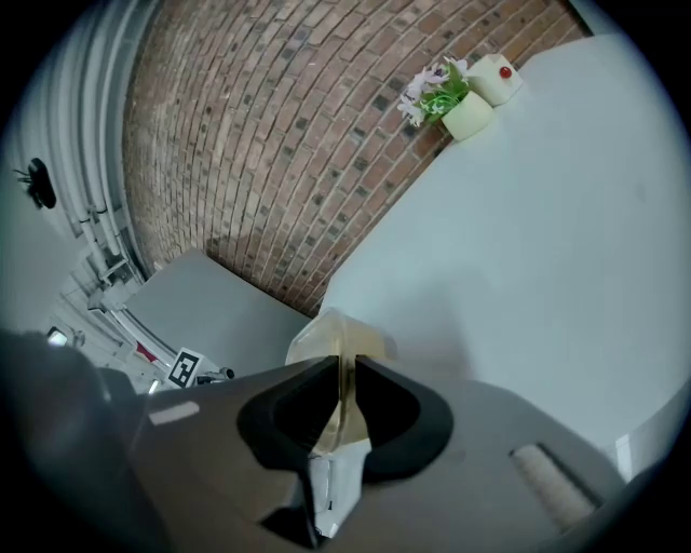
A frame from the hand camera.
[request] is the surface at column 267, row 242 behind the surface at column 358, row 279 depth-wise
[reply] Yep
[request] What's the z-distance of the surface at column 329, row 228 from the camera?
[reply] About 62.9 cm
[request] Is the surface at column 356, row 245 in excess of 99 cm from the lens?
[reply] Nope
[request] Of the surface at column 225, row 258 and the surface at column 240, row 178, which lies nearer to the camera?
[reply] The surface at column 240, row 178
